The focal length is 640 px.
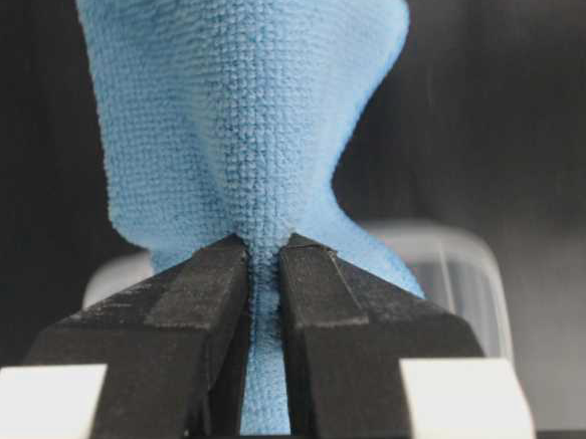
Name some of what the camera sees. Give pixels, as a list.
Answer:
- light-blue microfibre towel (248,108)

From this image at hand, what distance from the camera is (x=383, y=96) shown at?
351mm

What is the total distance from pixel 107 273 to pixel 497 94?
233mm

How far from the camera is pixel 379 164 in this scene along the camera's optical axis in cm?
35.6

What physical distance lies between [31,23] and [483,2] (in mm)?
239

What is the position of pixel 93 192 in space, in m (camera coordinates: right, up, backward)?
(-0.109, 0.015, -0.348)

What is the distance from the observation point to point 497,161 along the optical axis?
353mm

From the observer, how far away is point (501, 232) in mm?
361

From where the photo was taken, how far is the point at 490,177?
1.166ft

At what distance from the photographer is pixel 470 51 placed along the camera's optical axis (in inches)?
13.56

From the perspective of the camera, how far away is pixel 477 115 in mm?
349

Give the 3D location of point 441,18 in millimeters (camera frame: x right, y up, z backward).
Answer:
(79, 107, -342)

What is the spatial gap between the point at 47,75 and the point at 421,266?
23.0cm

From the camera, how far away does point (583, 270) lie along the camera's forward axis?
366mm

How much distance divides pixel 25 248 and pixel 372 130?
20.5 cm
